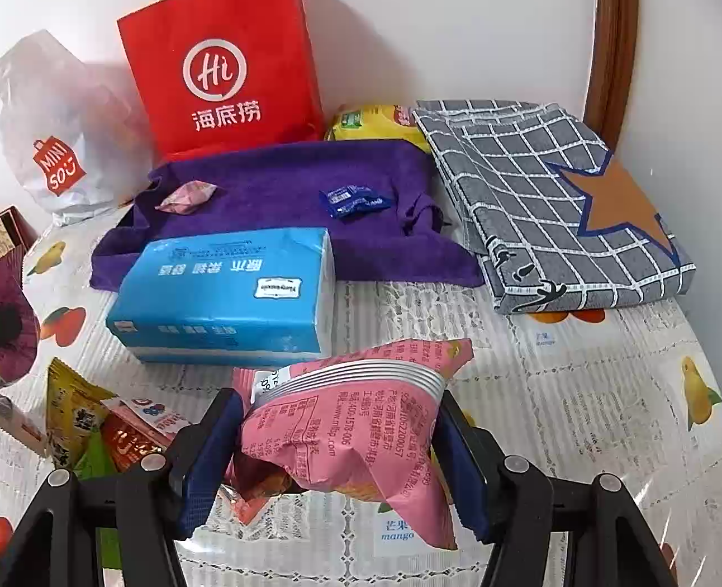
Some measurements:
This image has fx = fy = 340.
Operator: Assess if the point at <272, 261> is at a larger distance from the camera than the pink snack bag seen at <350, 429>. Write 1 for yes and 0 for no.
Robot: 1
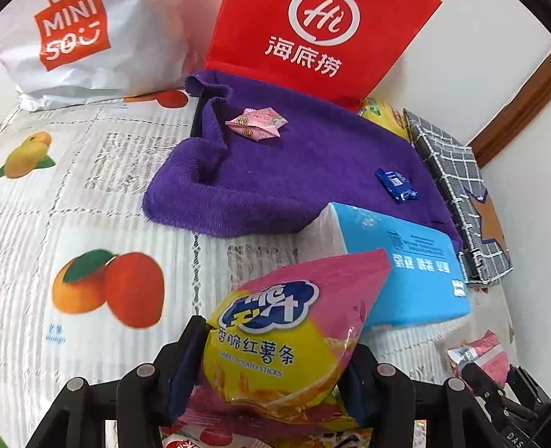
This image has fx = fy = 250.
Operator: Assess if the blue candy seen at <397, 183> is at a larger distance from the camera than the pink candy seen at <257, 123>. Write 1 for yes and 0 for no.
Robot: 1
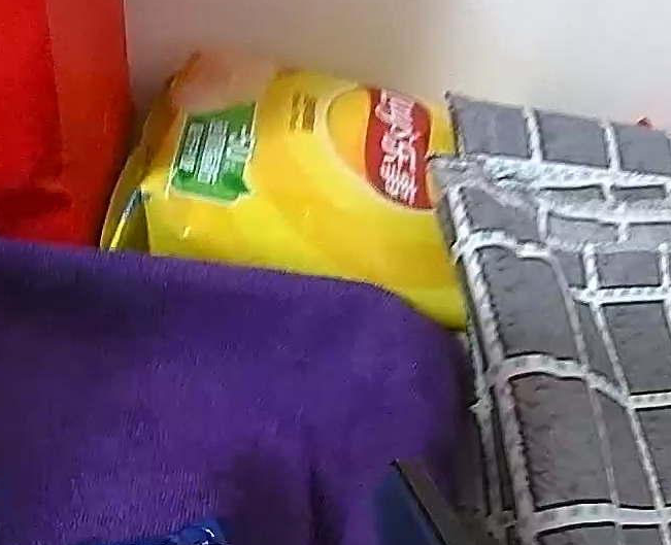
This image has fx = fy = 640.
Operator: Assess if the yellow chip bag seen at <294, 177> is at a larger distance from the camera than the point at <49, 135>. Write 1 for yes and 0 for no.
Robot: 1
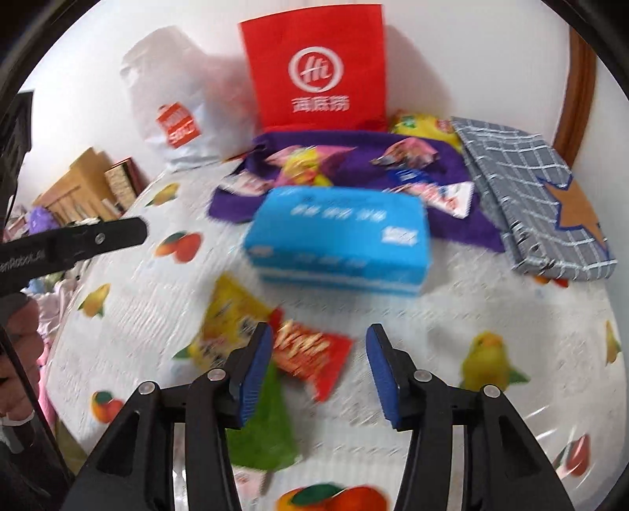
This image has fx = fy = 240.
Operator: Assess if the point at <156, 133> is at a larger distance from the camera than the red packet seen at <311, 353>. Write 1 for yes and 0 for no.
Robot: 1
